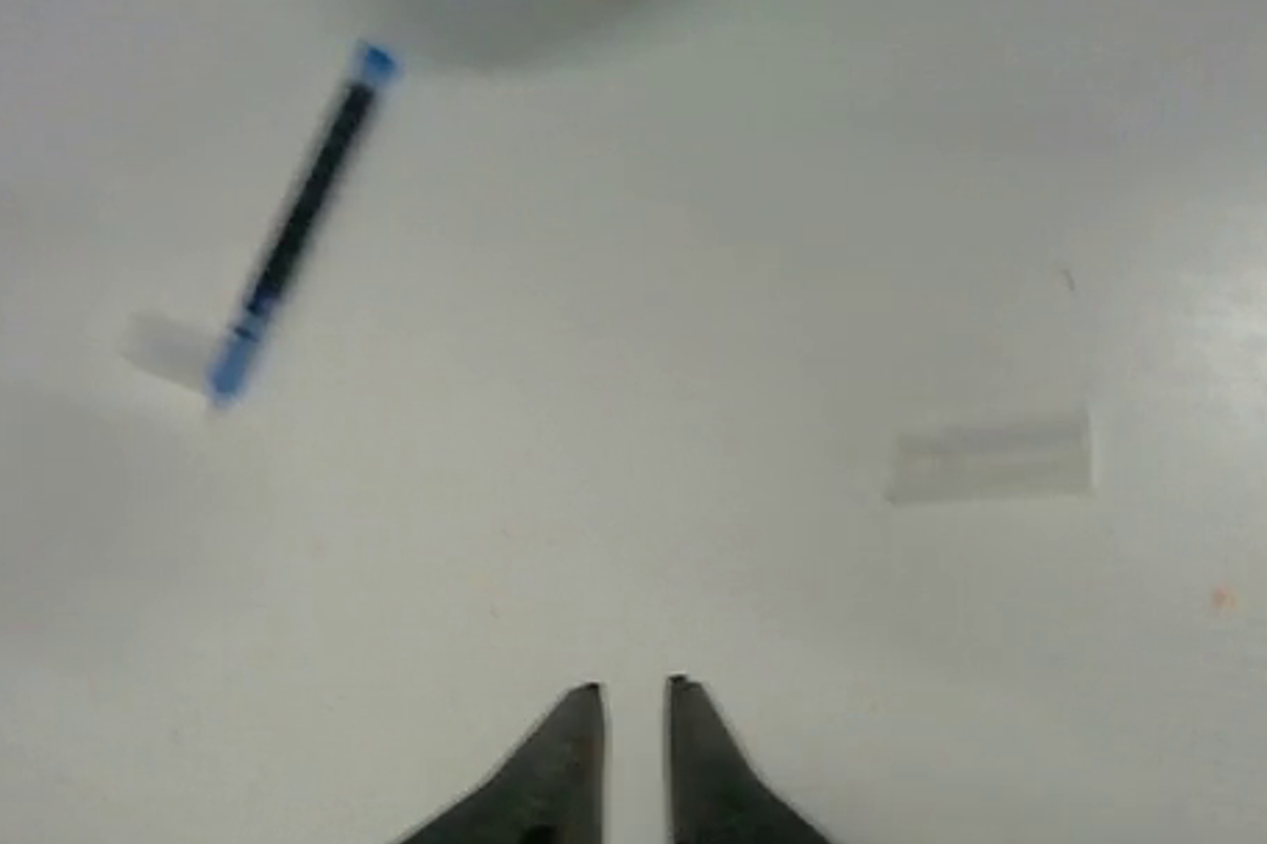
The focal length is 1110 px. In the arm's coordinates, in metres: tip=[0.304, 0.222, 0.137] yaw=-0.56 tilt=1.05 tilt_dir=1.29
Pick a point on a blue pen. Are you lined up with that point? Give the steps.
Blue pen: at (374, 68)
Spot straight below the gripper: (870, 699)
Offset right in the picture ≈ -0.139 m
Offset up in the picture ≈ 0.184 m
Picture right, in the arm's axes = (cos(yaw), sin(yaw)) = (cos(-0.56), sin(-0.56)) = (0.847, -0.531)
Picture up, in the arm's axes = (-sin(yaw), cos(yaw)) = (0.531, 0.847)
Move = offset right * picture right + offset up * picture up = -0.139 * (0.847, -0.531) + 0.184 * (0.531, 0.847) = (-0.020, 0.230) m
Target = tip + move = (0.304, 0.222) + (-0.020, 0.230) = (0.284, 0.452) m
Length of the move = sqrt((-0.020)^2 + 0.230^2) = 0.231 m
Lined up (within 0.02 m)? 0.231 >= 0.02, so no
